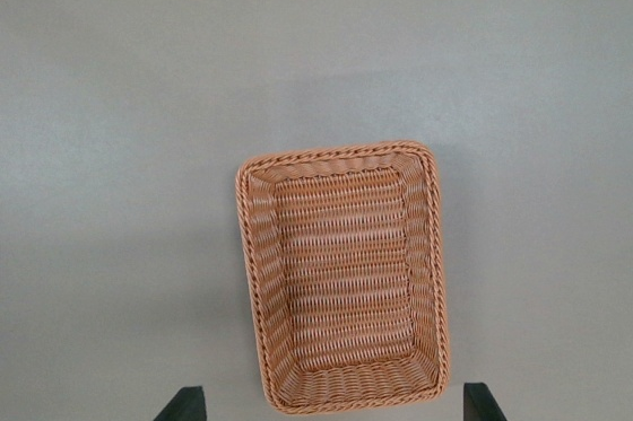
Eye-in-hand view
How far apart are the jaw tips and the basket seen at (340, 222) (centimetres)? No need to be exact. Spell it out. forty-four centimetres
